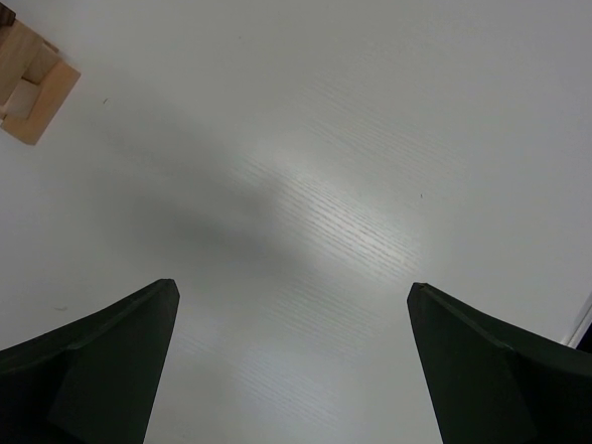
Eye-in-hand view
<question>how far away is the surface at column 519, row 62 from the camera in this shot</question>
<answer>Looks like 36.3 centimeters.</answer>
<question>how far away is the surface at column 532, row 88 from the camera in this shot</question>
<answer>Looks like 36.5 centimeters.</answer>
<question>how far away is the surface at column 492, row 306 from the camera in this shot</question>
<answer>Looks like 38.0 centimeters.</answer>
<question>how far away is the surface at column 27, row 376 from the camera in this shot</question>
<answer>Looks like 6.7 centimeters.</answer>
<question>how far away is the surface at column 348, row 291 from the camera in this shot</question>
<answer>Looks like 36.9 centimeters.</answer>
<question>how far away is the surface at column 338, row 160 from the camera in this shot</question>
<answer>Looks like 35.9 centimeters.</answer>
